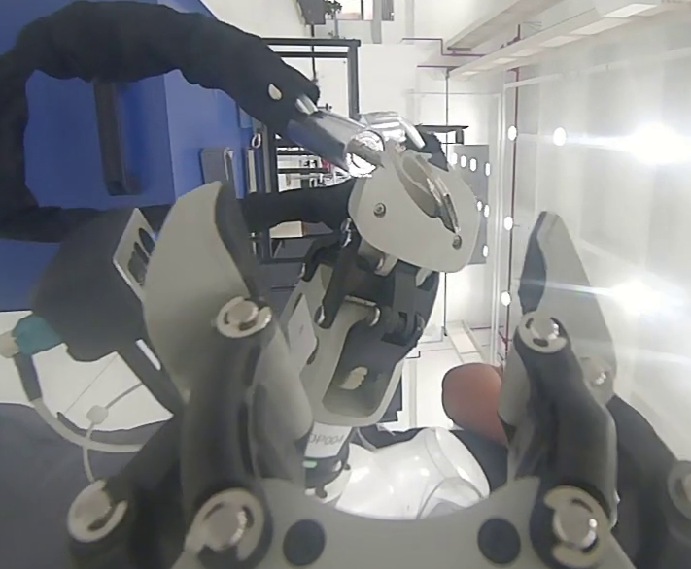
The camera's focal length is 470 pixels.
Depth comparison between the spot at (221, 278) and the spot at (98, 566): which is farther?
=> the spot at (221, 278)
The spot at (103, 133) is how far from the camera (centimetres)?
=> 53.3 cm
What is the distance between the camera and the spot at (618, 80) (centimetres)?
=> 531.4 cm
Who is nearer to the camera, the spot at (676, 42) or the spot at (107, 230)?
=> the spot at (107, 230)
